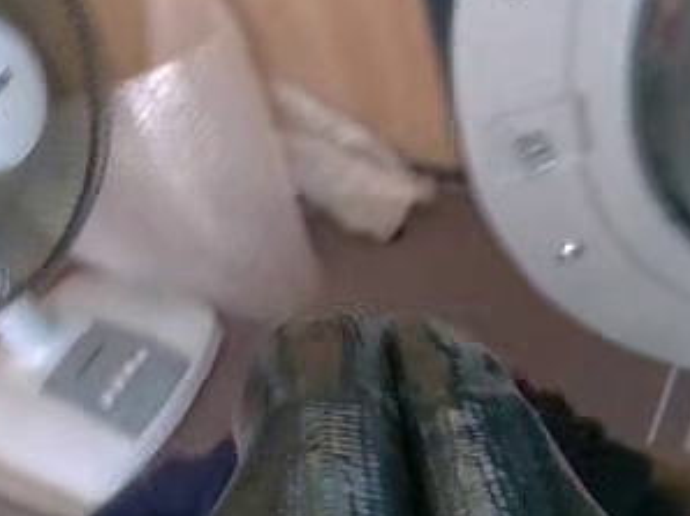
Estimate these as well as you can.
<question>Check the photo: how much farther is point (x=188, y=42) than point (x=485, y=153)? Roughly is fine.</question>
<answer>47 centimeters</answer>
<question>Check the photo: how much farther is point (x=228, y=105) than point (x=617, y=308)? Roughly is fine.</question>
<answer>40 centimeters</answer>
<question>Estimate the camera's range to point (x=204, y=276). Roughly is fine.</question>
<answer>93 centimeters</answer>
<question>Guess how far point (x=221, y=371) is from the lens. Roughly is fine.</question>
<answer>93 centimeters</answer>
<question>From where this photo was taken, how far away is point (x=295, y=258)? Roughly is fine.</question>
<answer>94 centimeters</answer>
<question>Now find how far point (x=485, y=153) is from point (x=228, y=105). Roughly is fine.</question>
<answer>51 centimeters</answer>
